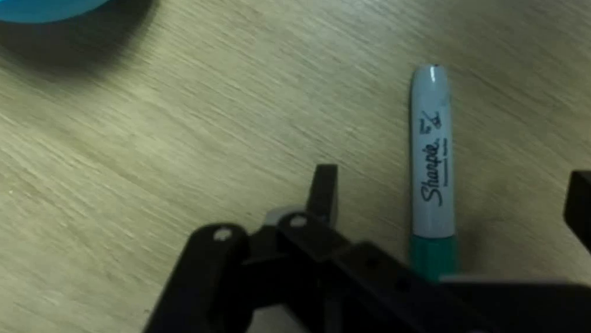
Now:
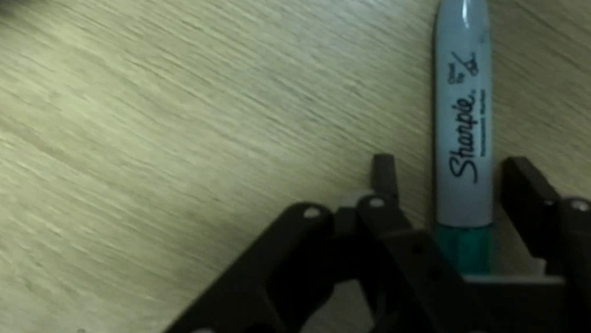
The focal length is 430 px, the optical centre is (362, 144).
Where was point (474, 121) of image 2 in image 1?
[439, 161]
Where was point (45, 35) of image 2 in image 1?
[126, 93]
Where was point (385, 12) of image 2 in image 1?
[374, 78]
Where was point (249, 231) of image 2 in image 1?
hidden
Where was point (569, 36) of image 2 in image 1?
[511, 96]
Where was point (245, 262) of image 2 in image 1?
on the gripper
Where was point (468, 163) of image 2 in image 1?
[435, 191]
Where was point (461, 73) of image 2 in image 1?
[429, 126]
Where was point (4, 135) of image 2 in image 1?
[94, 165]
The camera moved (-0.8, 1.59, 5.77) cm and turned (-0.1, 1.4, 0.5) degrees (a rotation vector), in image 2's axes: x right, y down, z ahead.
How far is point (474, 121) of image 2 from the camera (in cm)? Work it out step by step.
Match in image 1: (439, 161)
Lens distortion: small
With the camera's turn undone = (439, 161) rotated by (0.1, -1.4, -0.5) degrees = (428, 160)
Shift in x = 428 - 474 = -46 px
Pixels from centre = 428 - 362 = 66 px
Depth = (focal length * move right - pixels from centre * move ahead) / shift = (430 * (-0.8) - 66 * 5.77) / (-46) = (-344 - 380.82) / (-46) = -724.82 / (-46) = 15.8 cm
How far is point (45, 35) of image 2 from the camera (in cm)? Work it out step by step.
Match in image 1: (126, 93)
Lens distortion: small
With the camera's turn undone = (126, 93) rotated by (0.1, -1.4, -0.5) degrees = (112, 94)
Shift in x = 112 - 45 = 67 px
Pixels from centre = 112 - 362 = -250 px
Depth = (focal length * move right - pixels from centre * move ahead) / shift = (430 * (-0.8) - (-250) * 5.77) / 67 = (-344 - (-1442.5)) / 67 = 1098.5 / 67 = 16.4 cm
